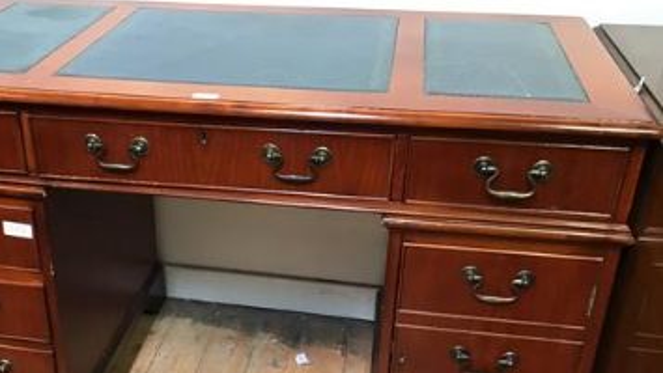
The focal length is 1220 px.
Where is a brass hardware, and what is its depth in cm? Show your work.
Position in the image: (512, 194)
Edge pixels: (475, 170), (546, 179)
Size in pixels = √((546 − 475)² + (179 − 170)²) = 72 px
True size ≈ 11.5 cm
Distance = focal length × true size ÷ size in pixels = 1220 × 11.5 ÷ 72 = 194.9 cm
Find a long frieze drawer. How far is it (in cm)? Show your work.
Position in the image: (213, 155)
Edge pixels: (34, 144), (389, 166)
Size in pixels = √((389 − 34)² + (166 − 144)²) = 356 px
True size ≈ 59.9 cm
Distance = focal length × true size ÷ size in pixels = 1220 × 59.9 ÷ 356 = 205.3 cm
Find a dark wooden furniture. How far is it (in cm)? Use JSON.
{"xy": [264, 127], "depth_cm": 200.6}
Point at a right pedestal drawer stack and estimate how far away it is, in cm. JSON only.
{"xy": [492, 323], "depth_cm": 210.1}
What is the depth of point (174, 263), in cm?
298.2
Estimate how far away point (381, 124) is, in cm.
194.8
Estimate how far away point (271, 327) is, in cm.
290.3
